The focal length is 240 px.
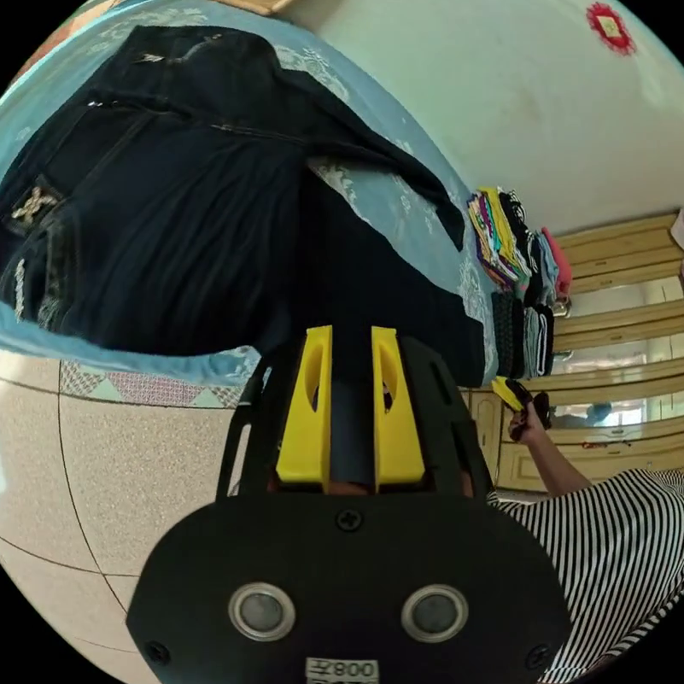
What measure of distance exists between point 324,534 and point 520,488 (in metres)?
2.654

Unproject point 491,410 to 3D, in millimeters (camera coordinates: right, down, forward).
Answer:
(1277, 589, 1766)

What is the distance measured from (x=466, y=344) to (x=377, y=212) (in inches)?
20.29

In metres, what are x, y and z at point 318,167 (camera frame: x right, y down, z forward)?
(-0.050, -0.342, 0.398)

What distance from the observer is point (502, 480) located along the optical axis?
173.9 centimetres

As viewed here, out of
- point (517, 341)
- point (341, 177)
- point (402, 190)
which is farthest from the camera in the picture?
point (517, 341)

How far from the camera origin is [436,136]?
2.921 ft

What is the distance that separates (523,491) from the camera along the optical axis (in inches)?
62.36

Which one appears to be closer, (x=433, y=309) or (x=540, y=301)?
(x=433, y=309)

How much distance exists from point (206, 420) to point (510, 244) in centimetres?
152.8

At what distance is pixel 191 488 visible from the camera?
0.670 m

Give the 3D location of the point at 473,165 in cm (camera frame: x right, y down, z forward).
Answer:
(75.7, -102.7, 103.3)

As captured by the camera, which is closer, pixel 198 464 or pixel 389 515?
pixel 389 515

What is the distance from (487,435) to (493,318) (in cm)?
128.9

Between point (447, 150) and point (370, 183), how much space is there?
3.098ft

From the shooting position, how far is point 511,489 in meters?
1.675

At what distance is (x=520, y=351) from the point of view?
1141mm

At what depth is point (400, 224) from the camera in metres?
0.569

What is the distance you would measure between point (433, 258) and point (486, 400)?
1.651 meters

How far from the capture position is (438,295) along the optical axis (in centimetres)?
61.7

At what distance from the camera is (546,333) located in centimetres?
124.4

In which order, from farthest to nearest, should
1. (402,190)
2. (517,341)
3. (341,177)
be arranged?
(517,341) → (402,190) → (341,177)

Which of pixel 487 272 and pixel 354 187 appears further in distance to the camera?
pixel 487 272
